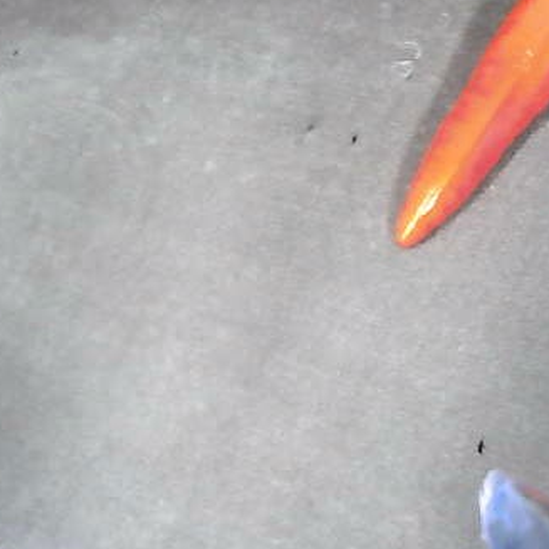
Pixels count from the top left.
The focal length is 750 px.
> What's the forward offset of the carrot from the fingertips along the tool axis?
24.8 cm
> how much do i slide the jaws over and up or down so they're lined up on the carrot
right by 14.0 cm, then up by 7.6 cm
